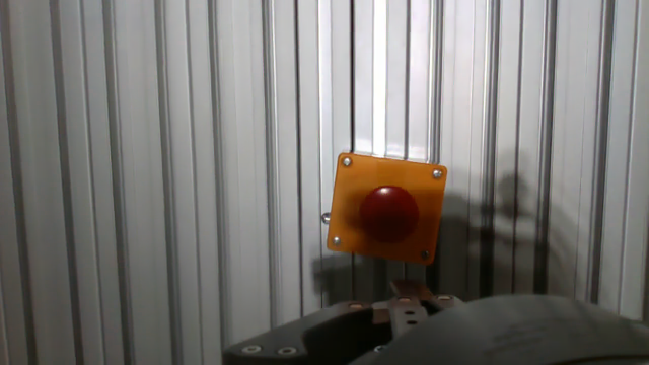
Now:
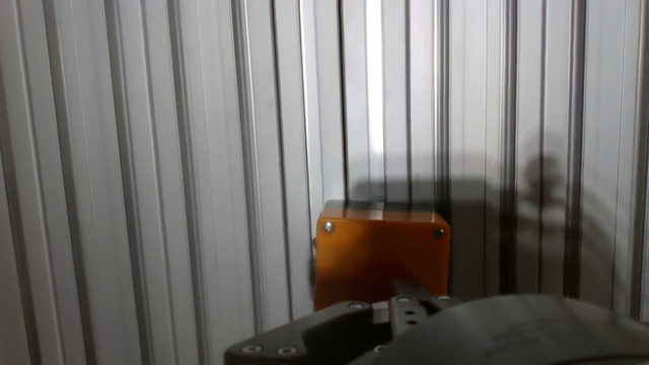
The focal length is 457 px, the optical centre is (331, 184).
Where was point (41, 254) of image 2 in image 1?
[88, 219]
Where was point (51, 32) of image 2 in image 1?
[106, 29]
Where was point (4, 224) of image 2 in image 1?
[57, 192]
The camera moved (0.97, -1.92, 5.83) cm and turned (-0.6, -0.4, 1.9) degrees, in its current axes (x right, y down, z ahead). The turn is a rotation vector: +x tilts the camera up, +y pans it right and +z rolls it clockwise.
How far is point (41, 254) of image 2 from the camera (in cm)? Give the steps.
Match in image 1: (88, 219)
Lens distortion: small
Corrected for the turn = (88, 219) rotated by (0.6, 0.4, -1.9) degrees = (93, 222)
Disparity in x = 93 − 41 = 52 px
Pixels from centre = 93 − 331 = -238 px
Depth = (focal length × move right − pixels from centre × move ahead) ÷ disparity = (457 × 0.97 − (-238) × 5.83) ÷ 52 = (443.29 − (-1387.54)) ÷ 52 = 1830.83 ÷ 52 = 35.2 cm
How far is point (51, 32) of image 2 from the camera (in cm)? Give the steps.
Match in image 1: (106, 29)
Lens distortion: small
Corrected for the turn = (106, 29) rotated by (0.6, 0.4, -1.9) degrees = (104, 32)
Disparity in x = 104 − 51 = 53 px
Pixels from centre = 104 − 331 = -227 px
Depth = (focal length × move right − pixels from centre × move ahead) ÷ disparity = (457 × 0.97 − (-227) × 5.83) ÷ 53 = (443.29 − (-1323.41)) ÷ 53 = 1766.7 ÷ 53 = 33.3 cm
